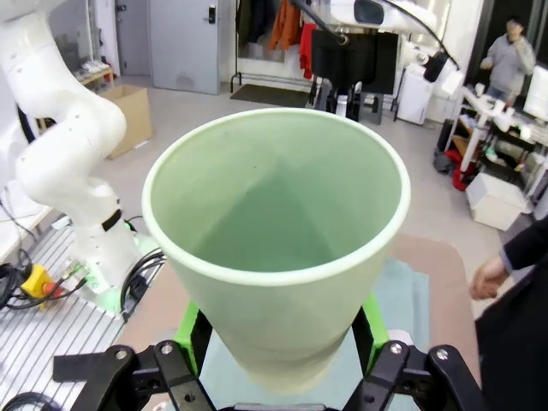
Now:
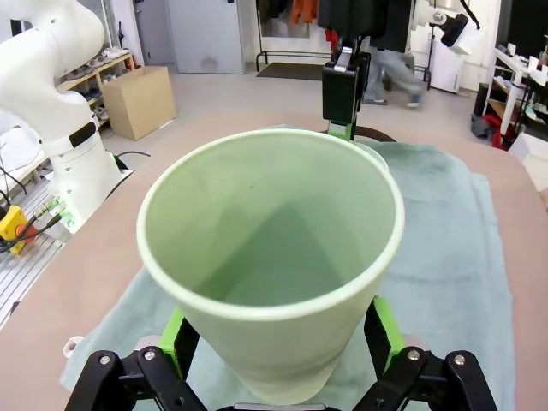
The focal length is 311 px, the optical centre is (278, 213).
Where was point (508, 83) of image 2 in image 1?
[472, 123]
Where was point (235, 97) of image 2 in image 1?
[209, 119]
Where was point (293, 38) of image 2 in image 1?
[267, 62]
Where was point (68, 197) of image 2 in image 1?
[95, 267]
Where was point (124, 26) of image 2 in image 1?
[104, 34]
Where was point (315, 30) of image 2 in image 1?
[290, 57]
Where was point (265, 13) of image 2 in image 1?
[244, 37]
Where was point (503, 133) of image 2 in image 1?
[463, 170]
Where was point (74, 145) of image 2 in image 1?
[106, 230]
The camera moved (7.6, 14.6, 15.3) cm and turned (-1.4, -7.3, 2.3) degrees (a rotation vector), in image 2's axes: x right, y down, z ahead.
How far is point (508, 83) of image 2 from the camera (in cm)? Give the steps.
Match in image 1: (472, 123)
Lens distortion: too large to triangulate
Depth by eye ≈ 196.4 cm
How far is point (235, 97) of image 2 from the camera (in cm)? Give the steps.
Match in image 1: (209, 119)
Lens distortion: too large to triangulate
Depth by eye ≈ 291.8 cm
